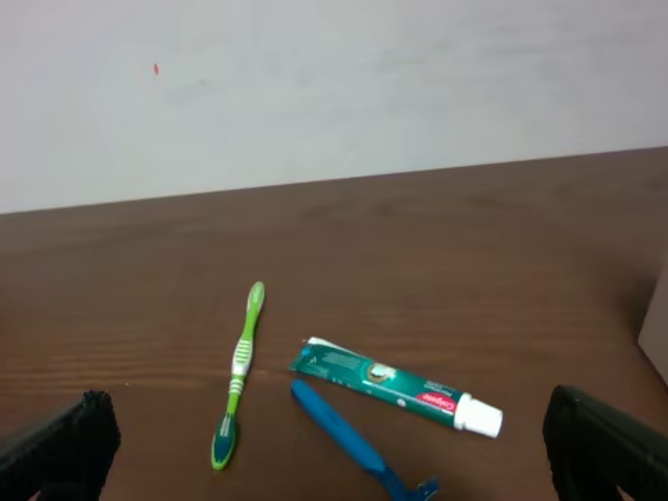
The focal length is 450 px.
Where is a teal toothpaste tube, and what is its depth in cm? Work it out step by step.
Position in the image: (326, 361)
Edge pixels: (301, 352), (500, 424)
Apparent size = sqrt((500 - 301)**2 + (424 - 352)**2) = 212 px
Physical size ~ 13.9 cm
Depth = focal length * physical size / apparent size = 450 * 13.9 / 212 = 29.5 cm
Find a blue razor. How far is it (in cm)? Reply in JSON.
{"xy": [320, 411], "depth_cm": 27.9}
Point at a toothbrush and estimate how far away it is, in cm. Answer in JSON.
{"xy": [224, 436], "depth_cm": 27.5}
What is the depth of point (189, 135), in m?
0.576
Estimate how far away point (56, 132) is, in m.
0.572
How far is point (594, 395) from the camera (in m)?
0.280
